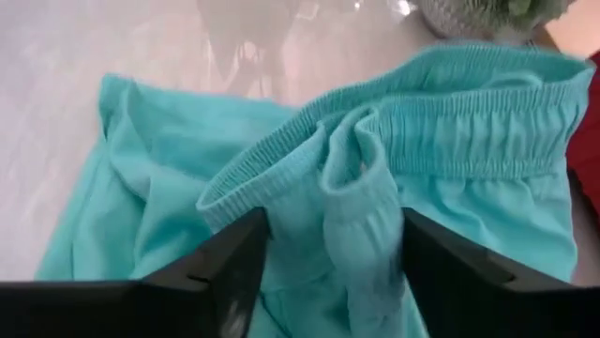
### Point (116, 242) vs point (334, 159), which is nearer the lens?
Point (334, 159)

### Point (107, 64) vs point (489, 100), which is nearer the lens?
Point (489, 100)

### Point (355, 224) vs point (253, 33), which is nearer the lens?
Point (355, 224)

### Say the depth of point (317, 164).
10 centimetres

